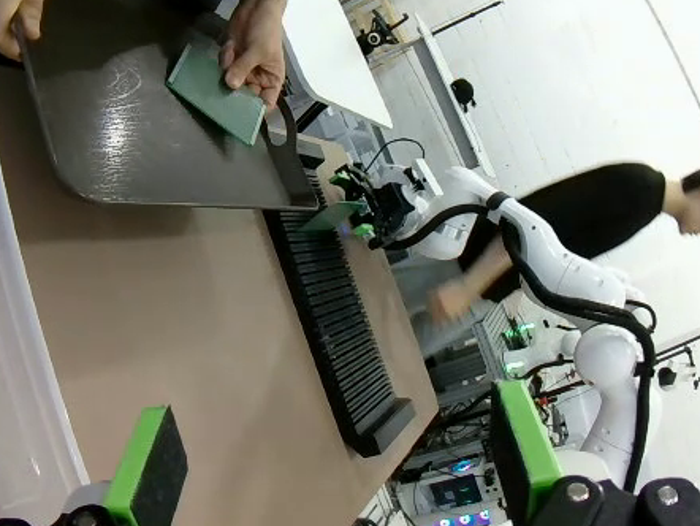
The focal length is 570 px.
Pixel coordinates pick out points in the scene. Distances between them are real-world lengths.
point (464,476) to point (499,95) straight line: 87.5 inches
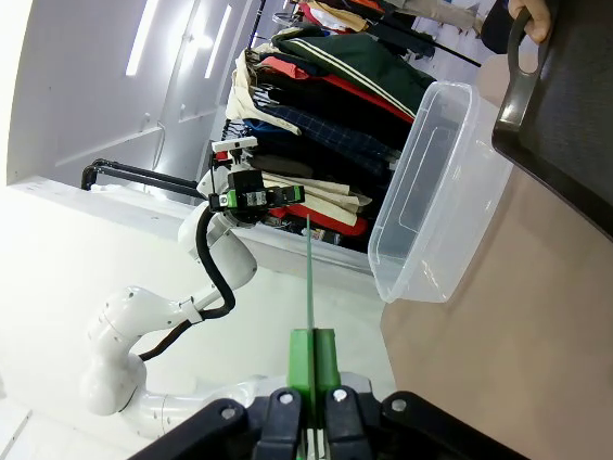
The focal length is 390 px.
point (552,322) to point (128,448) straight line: 118.8 inches
